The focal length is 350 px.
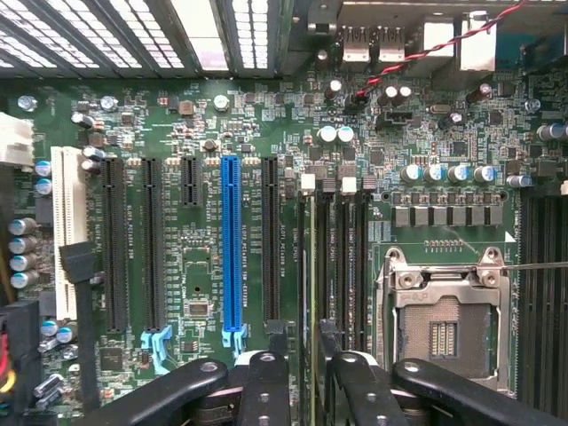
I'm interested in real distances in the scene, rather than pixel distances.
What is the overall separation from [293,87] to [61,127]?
124 millimetres

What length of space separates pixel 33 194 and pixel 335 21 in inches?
6.91

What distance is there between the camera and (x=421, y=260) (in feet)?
0.631

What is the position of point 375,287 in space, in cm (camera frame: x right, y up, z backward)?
(5.1, -3.8, -19.0)

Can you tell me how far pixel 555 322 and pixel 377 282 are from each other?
10.6cm

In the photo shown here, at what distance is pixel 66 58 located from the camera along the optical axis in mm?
158

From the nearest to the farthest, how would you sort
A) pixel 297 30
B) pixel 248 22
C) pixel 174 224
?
pixel 248 22
pixel 297 30
pixel 174 224

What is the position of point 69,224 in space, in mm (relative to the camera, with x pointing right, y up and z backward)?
(-105, -4, -170)

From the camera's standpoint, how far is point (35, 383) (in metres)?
0.180

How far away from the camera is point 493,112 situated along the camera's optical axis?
19.1 centimetres

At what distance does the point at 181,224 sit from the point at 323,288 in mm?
83

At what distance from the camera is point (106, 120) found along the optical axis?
182mm

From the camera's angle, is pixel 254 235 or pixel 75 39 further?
pixel 254 235

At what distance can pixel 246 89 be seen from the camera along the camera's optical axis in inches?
7.29

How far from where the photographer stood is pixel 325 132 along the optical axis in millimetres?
180

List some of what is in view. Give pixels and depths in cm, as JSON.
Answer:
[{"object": "empty processor socket", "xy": [443, 328], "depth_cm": 19.3}]

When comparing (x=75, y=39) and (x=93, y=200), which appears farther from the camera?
(x=93, y=200)

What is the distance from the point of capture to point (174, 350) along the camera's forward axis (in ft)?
0.620
